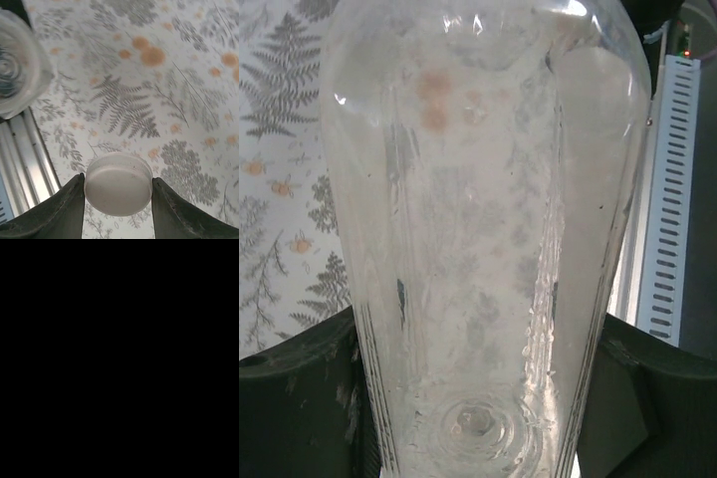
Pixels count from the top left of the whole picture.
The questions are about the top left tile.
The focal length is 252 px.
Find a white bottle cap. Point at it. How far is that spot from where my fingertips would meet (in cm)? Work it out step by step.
Where the fingertips would meet: pixel (119, 182), depth ≈ 14.9 cm
White bottle cap: pixel (119, 185), depth ≈ 13.6 cm
Forward = object depth - fingertip depth = 13.6 - 14.9 = -1.3 cm
Right of the fingertips ≈ 0.0 cm
Down from the fingertips ≈ 0.0 cm
Straight-line distance = sqrt(forward^2 + right^2 + down^2) = sqrt((-1.3)^2 + 0.0^2 + 0.0^2) = 1.3 cm
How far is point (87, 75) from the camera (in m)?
0.490
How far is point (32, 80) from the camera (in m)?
0.098
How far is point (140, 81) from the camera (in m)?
0.471
